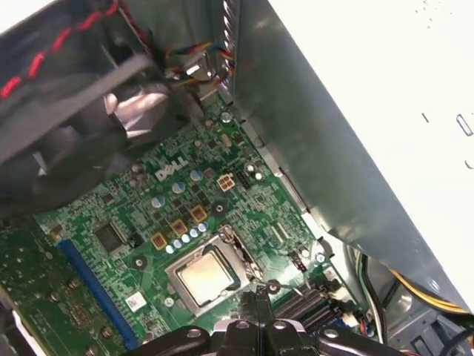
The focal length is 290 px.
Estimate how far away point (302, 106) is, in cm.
11.5
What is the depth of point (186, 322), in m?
0.230
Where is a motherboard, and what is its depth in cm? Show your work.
Position in the image: (198, 225)
Opposite edges: (94, 331), (291, 198)
Span in the image = √((291 − 94)² + (331 − 198)²) = 238 px
Actual span ≈ 16.9 cm
Depth = focal length × actual span / span in the image = 290 × 16.9 / 238 = 20.6 cm
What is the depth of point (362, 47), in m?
0.089
